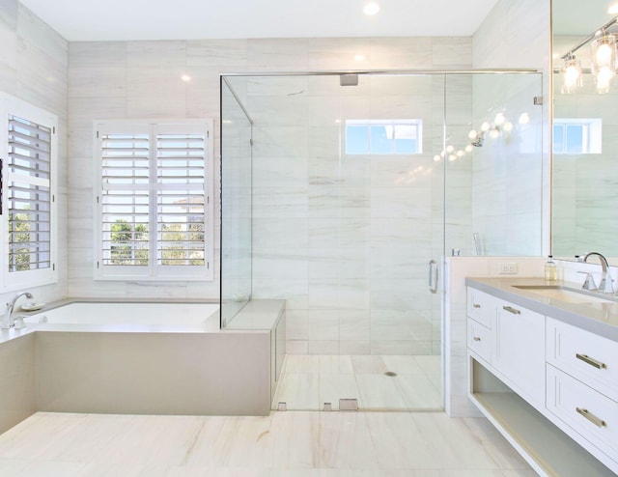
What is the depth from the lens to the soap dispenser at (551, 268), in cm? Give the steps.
Edge pixels: (550, 255), (550, 281)
Physical size across the view ≈ 15.3 cm
Apparent size = 281 - 255 = 26 px
Focal length ≈ 360 px
Depth = focal length * physical size / apparent size = 360 * 15.3 / 26 = 211.8 cm
